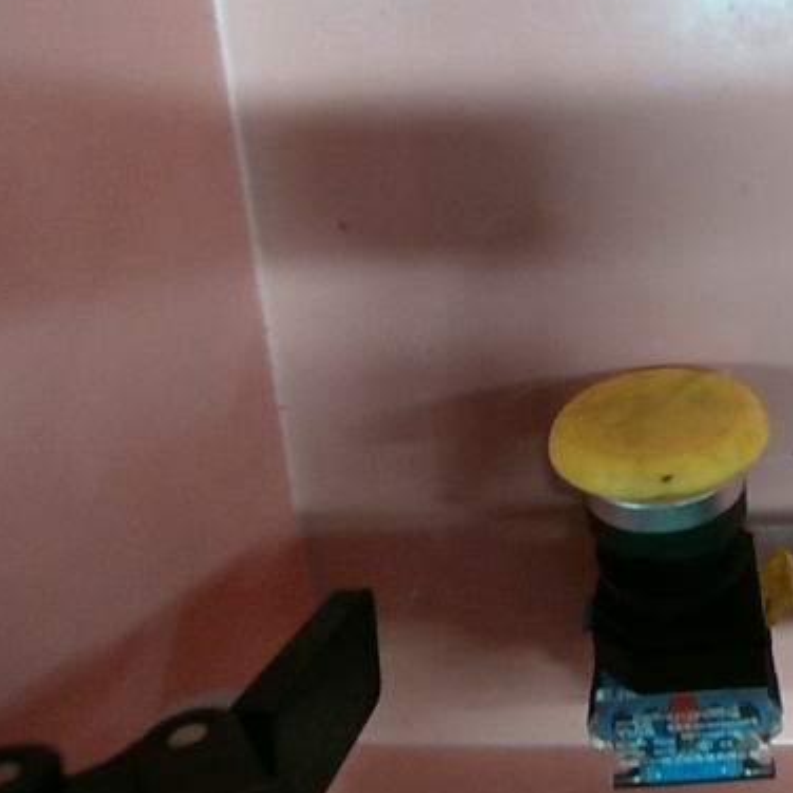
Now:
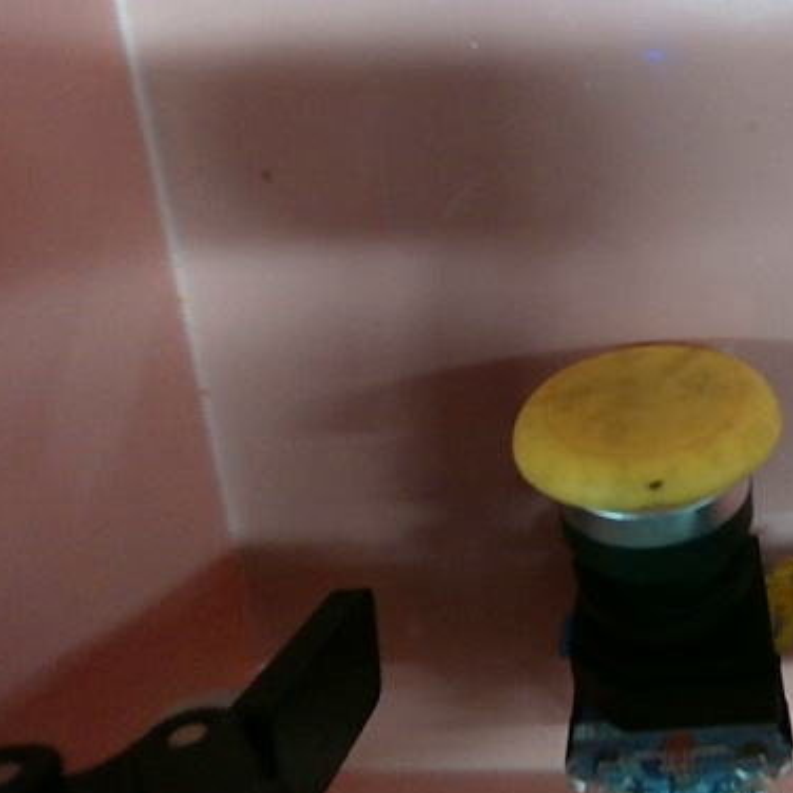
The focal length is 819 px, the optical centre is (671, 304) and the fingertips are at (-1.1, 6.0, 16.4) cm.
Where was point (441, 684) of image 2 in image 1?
[478, 661]
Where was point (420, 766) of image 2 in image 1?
[457, 738]
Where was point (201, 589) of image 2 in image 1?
[268, 573]
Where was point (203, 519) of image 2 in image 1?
[276, 518]
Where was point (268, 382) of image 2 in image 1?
[338, 399]
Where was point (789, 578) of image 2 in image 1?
[778, 567]
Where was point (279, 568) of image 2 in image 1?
[339, 557]
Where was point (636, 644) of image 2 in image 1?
[651, 614]
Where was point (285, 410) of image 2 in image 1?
[352, 422]
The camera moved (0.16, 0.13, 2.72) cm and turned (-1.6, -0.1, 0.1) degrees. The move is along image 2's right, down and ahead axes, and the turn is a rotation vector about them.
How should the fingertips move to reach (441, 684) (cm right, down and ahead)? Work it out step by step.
Match in image 1: (478, 661)
Lens distortion: small
Corrected for the turn = (478, 661) rotated by (1.6, 0.1, -0.1) degrees = (482, 634)
Shift in y = 634 - 684 = -50 px
Pixels from centre = 634 - 304 = 330 px
Depth = (focal length * move down - pixels from centre * move ahead) / shift = (819 * 0.13 - 330 * 2.72) / (-50) = (106.47 - 897.6) / (-50) = -791.13 / (-50) = 15.8 cm
Right of the camera = (x - centre x) * depth / focal length = (441 - 671) * 15.8 / 819 = -4.4 cm
Down from the camera = (y - centre y) * depth / focal length = (684 - 304) * 15.8 / 819 = 7.3 cm
From the fingertips = (right, down, depth) - fingertips = (-4.4, 7.3, 15.8) - (-1.1, 6.0, 16.4) = (-3.3, 1.3, -0.6) cm
Is that point where the fingertips would close? maybe
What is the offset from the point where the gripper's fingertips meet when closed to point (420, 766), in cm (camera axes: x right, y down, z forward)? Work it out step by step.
Match in image 1: (457, 738)
Lens distortion: small
Corrected for the turn = (457, 738) rotated by (1.6, 0.1, -0.1) degrees = (462, 709)
Shift in y = 709 - 766 = -57 px
Pixels from centre = 709 - 304 = 405 px
Depth = (focal length * move down - pixels from centre * move ahead) / shift = (819 * 0.13 - 405 * 2.72) / (-57) = (106.47 - 1101.6) / (-57) = -995.13 / (-57) = 17.5 cm
Right of the camera = (x - centre x) * depth / focal length = (420 - 671) * 17.5 / 819 = -5.4 cm
Down from the camera = (y - centre y) * depth / focal length = (766 - 304) * 17.5 / 819 = 9.9 cm
From the fingertips = (right, down, depth) - fingertips = (-5.4, 9.9, 17.5) - (-1.1, 6.0, 16.4) = (-4.3, 3.9, 1.1) cm
Is that point where the fingertips would close? no
